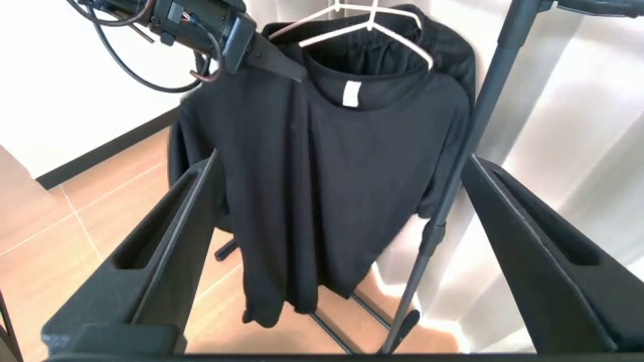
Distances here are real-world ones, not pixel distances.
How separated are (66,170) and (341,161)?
1745 millimetres

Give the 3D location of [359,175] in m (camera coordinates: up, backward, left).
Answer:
(0.010, -0.595, -0.075)

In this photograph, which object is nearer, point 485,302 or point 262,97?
point 262,97

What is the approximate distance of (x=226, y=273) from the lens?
1.36 meters

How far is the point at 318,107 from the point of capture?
0.51 meters

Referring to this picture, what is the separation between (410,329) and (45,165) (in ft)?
6.13

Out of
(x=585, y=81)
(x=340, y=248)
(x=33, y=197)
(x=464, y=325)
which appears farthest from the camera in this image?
(x=33, y=197)

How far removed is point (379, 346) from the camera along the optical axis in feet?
3.76

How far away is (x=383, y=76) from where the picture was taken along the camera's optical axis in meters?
0.48

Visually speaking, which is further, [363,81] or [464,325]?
[464,325]

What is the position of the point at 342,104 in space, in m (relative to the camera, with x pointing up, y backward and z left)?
(0.120, -0.510, -0.037)

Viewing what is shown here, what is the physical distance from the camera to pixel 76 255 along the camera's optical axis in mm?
1378

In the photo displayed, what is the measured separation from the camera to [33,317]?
121.1 cm

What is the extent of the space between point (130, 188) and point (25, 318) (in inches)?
25.90

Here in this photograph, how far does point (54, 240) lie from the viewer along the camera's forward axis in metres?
1.44

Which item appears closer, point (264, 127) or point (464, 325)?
point (264, 127)

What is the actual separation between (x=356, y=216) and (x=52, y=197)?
66.34 inches

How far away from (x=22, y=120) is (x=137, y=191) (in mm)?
570

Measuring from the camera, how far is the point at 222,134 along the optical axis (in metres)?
0.52

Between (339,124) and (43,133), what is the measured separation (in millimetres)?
1693

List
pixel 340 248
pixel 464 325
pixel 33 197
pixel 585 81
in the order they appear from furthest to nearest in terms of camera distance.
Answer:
pixel 33 197, pixel 464 325, pixel 340 248, pixel 585 81

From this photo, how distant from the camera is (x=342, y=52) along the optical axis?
51.0cm

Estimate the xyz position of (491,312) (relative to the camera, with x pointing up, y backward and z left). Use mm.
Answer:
(-403, -980, -529)
